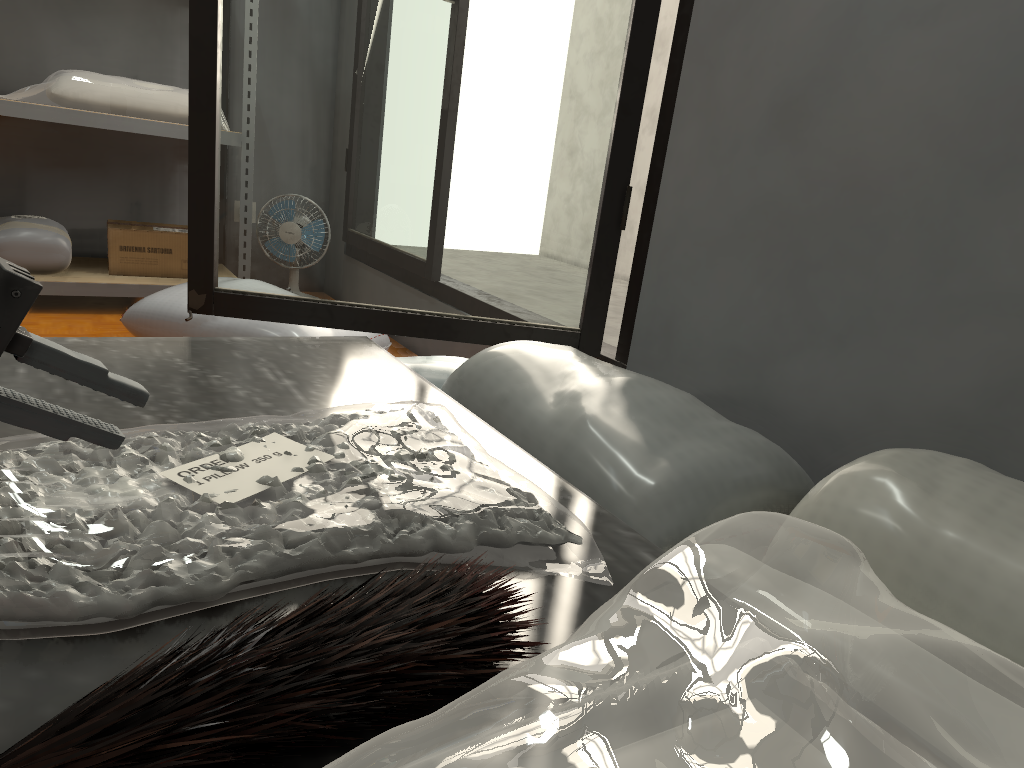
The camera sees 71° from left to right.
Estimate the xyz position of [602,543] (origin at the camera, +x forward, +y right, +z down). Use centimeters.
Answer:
(66.0, 8.4, 14.7)

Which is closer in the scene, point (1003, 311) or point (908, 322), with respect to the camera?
point (1003, 311)

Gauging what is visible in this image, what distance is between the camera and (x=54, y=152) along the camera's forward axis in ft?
7.727

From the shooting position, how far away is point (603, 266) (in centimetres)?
136.1

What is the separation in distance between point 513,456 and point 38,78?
7.672 feet

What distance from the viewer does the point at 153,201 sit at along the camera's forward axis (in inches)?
100.26

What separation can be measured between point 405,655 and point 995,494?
1.906 ft

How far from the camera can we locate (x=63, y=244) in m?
2.107

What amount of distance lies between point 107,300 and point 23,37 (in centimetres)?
83.6

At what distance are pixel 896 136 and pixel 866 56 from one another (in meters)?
0.124

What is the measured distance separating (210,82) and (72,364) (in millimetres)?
968

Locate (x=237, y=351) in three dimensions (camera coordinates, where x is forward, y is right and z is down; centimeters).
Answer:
(109.0, -41.9, -5.0)

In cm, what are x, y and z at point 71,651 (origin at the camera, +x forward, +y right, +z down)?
(43.7, -26.9, 16.4)

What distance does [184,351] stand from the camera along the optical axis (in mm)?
1054

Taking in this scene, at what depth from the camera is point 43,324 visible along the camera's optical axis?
6.535ft

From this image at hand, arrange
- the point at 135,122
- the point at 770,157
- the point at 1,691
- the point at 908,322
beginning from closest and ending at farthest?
the point at 1,691, the point at 908,322, the point at 770,157, the point at 135,122

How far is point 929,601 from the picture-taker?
0.637 meters

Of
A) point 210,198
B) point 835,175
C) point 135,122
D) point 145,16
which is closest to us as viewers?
point 835,175

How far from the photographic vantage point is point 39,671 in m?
0.418

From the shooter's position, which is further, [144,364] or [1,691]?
[144,364]

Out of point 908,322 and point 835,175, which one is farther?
point 835,175

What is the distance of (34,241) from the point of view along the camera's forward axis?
81.13 inches

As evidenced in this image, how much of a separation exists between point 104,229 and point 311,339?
173.9cm
